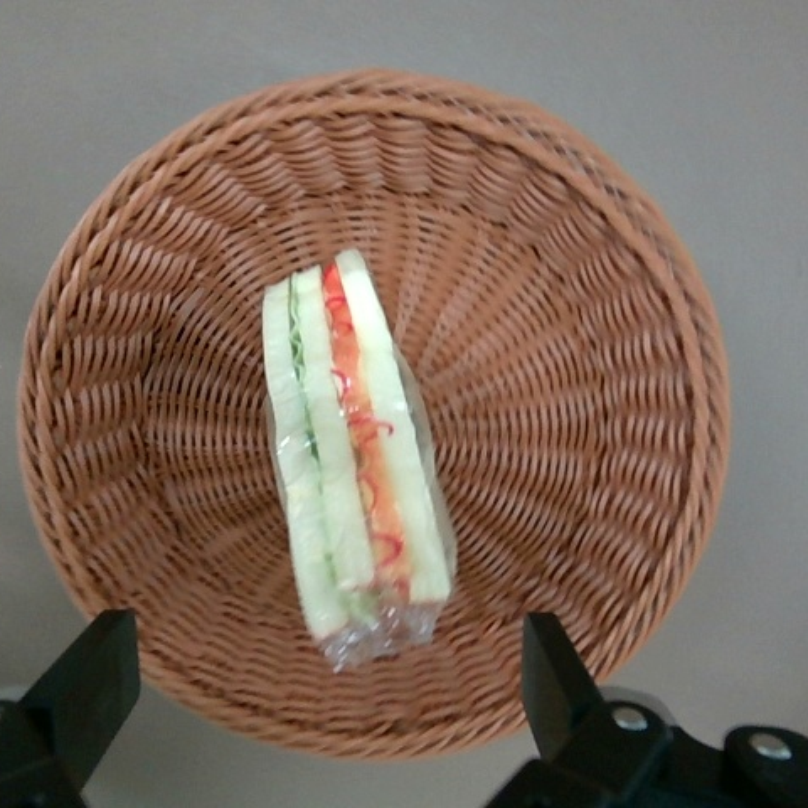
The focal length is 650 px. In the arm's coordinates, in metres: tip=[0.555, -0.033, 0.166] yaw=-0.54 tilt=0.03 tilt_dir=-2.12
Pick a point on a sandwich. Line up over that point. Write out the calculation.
Sandwich: at (354, 455)
Where the gripper would land: (343, 558)
Error right in the image ≈ 0.003 m
Error up in the image ≈ 0.026 m
Image right, in the arm's axes = (cos(yaw), sin(yaw)) = (cos(-0.54), sin(-0.54)) = (0.858, -0.514)
Image up, in the arm's axes = (-sin(yaw), cos(yaw)) = (0.514, 0.858)
Move = error right × image right + error up × image up = 0.003 × (0.858, -0.514) + 0.026 × (0.514, 0.858) = (0.016, 0.021) m
Target = tip + move = (0.555, -0.033) + (0.016, 0.021) = (0.571, -0.012) m
Length of the move = √(0.016² + 0.021²) = 0.026 m
Already lined up (within 0.02 m)? 0.026 ≥ 0.02, so no
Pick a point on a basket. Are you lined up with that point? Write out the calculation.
Basket: at (564, 337)
Where the gripper would land: (343, 558)
Error right in the image ≈ 0.096 m
Error up in the image ≈ 0.058 m
Image right, in the arm's axes = (cos(yaw), sin(yaw)) = (cos(-0.54), sin(-0.54)) = (0.858, -0.514)
Image up, in the arm's axes = (-sin(yaw), cos(yaw)) = (0.514, 0.858)
Move = error right × image right + error up × image up = 0.096 × (0.858, -0.514) + 0.058 × (0.514, 0.858) = (0.112, 0.000) m
Target = tip + move = (0.555, -0.033) + (0.112, 0.000) = (0.667, -0.033) m
Length of the move = √(0.112² + 0.000²) = 0.112 m
Lined up (within 0.02 m)? 0.112 ≥ 0.02, so no
